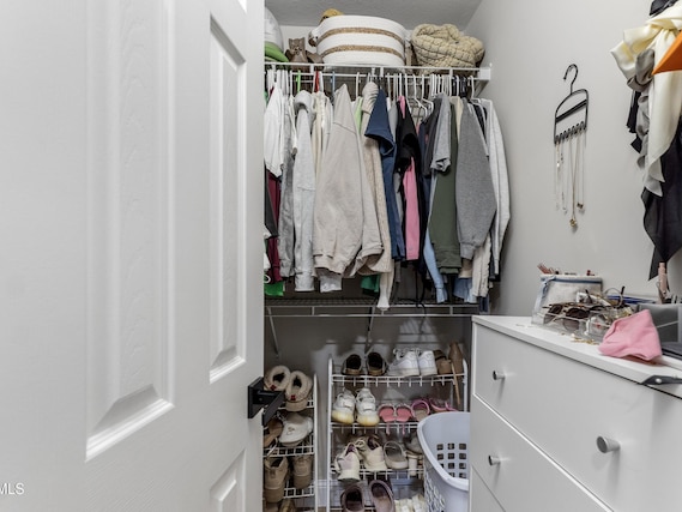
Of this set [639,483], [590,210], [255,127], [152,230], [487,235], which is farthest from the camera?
[487,235]

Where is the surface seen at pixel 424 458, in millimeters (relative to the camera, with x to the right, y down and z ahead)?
(340, 821, 1518)

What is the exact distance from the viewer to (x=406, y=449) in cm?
179

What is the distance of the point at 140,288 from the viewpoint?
1.22 feet

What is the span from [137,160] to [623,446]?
2.41 ft

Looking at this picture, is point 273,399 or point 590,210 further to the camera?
point 590,210

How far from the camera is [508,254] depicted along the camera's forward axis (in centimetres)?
153

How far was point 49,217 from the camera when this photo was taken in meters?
0.27

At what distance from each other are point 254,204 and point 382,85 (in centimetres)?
132

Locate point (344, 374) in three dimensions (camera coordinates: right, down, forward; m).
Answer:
(0.02, 0.57, 1.79)

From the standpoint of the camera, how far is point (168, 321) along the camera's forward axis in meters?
0.42

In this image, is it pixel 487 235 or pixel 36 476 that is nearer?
pixel 36 476

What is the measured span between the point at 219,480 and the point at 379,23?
5.69 feet

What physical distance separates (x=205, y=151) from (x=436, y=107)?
4.12 feet

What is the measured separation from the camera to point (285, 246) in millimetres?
1487

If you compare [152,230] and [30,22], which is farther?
[152,230]

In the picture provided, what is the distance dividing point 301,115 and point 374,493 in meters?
1.69

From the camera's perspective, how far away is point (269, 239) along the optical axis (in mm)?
1438

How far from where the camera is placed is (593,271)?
1.03 meters

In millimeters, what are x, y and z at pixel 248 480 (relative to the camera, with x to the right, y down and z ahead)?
(-163, 396, 666)

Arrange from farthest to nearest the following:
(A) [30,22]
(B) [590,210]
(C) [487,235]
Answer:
(C) [487,235]
(B) [590,210]
(A) [30,22]

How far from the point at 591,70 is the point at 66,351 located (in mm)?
1333

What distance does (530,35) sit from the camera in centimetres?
136
